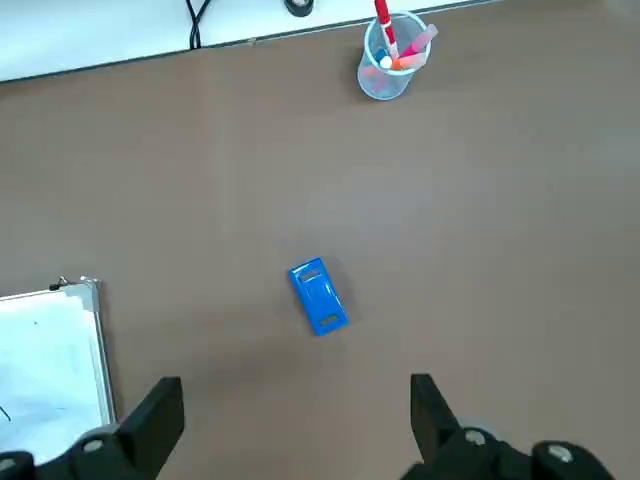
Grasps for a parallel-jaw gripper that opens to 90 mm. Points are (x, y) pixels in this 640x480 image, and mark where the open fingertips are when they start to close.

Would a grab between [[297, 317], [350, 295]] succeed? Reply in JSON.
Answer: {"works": true}

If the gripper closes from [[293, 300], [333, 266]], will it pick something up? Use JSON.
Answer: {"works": true}

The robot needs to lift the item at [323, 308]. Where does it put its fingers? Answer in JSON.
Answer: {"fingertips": [[297, 305], [340, 285]]}

